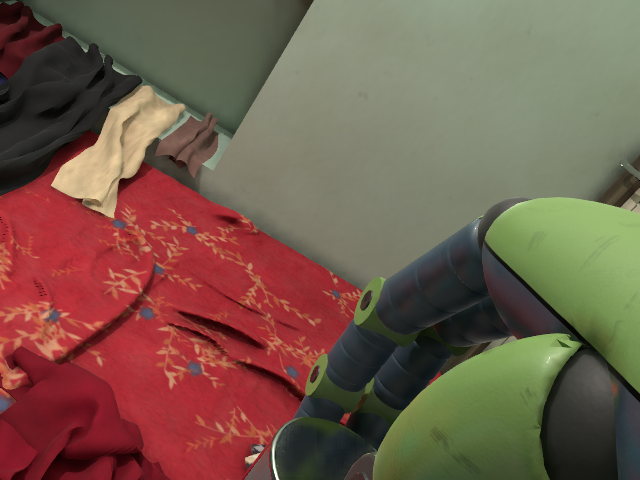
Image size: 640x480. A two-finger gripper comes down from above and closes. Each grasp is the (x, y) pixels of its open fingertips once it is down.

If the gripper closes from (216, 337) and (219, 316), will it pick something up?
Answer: Yes

